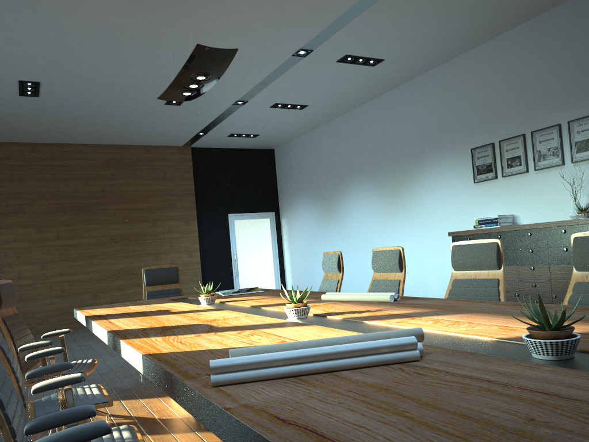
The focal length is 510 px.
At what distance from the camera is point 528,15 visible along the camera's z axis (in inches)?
238

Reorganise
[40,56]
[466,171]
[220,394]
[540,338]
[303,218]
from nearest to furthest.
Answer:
1. [220,394]
2. [540,338]
3. [40,56]
4. [466,171]
5. [303,218]

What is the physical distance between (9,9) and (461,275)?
4.84 metres

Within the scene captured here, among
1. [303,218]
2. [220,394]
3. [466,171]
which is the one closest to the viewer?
[220,394]

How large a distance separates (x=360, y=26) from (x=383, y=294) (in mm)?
4059

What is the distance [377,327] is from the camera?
219cm

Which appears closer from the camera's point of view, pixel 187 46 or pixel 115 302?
pixel 187 46

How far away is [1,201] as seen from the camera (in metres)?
9.65

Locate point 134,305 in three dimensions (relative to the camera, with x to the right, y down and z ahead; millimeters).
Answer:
(-1420, 538, 4518)

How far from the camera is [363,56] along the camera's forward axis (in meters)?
6.91

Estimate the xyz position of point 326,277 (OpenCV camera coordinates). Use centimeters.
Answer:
(31, 32, 499)

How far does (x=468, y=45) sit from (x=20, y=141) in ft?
26.9

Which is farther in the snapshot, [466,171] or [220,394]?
[466,171]

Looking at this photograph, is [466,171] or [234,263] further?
[234,263]

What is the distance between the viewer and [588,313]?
205cm

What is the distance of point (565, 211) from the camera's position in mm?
5952

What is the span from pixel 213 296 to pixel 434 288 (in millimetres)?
4847

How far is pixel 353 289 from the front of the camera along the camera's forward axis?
9918mm

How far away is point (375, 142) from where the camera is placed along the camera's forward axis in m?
8.99

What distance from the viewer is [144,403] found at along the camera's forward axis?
424 centimetres

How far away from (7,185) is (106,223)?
1913 mm

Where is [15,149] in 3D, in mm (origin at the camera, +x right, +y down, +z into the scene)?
(-5360, -1830, 9801)

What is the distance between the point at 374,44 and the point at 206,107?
3.27 metres
